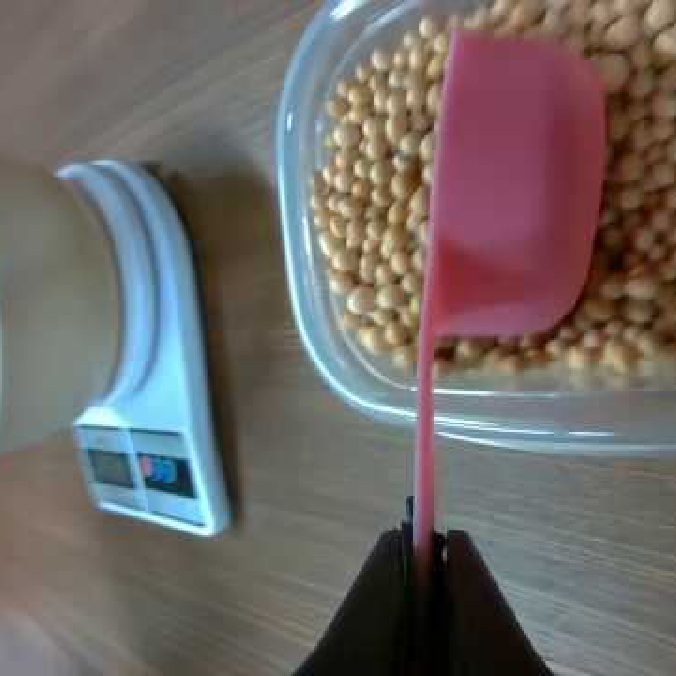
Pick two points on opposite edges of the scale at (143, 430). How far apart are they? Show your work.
True size ≈ 21.5 cm
Edges: (106, 160), (158, 522)
Size in pixels = sqrt((158 - 106)^2 + (522 - 160)^2) = 366 px
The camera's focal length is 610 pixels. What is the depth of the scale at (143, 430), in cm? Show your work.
Depth = focal length * true size / size in pixels = 610 * 21.5 / 366 = 35.8 cm
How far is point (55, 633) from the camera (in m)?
0.549
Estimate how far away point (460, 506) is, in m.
0.238
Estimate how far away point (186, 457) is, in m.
0.328
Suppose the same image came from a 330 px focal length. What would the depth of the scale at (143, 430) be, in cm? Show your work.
Depth = focal length * true size / size in pixels = 330 * 21.5 / 366 = 19.4 cm
